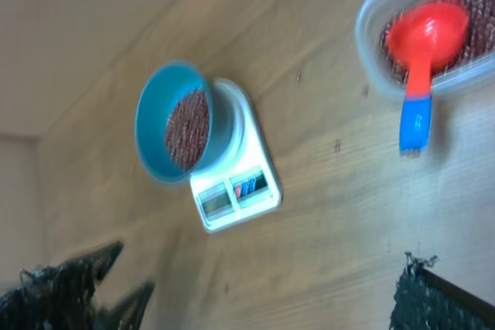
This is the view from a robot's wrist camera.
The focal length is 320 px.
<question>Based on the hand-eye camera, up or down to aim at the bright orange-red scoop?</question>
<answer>up</answer>
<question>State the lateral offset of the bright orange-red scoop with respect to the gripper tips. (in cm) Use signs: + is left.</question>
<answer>-16.7</answer>
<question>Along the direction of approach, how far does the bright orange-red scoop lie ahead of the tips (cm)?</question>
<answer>24.6</answer>
